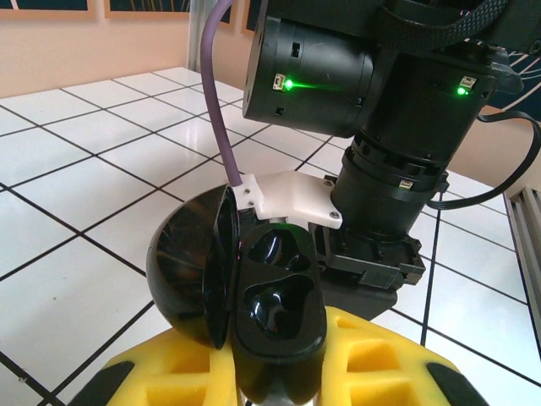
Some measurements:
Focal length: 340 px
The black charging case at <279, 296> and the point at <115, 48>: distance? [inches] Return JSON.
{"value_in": 26.0}
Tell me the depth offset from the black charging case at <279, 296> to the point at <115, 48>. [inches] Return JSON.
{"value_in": 20.4}
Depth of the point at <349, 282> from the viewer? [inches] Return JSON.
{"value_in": 8.6}
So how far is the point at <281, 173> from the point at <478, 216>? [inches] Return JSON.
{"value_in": 14.9}
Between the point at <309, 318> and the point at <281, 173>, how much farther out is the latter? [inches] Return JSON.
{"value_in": 6.7}
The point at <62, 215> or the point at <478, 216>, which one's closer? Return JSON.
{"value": "point at <62, 215>"}
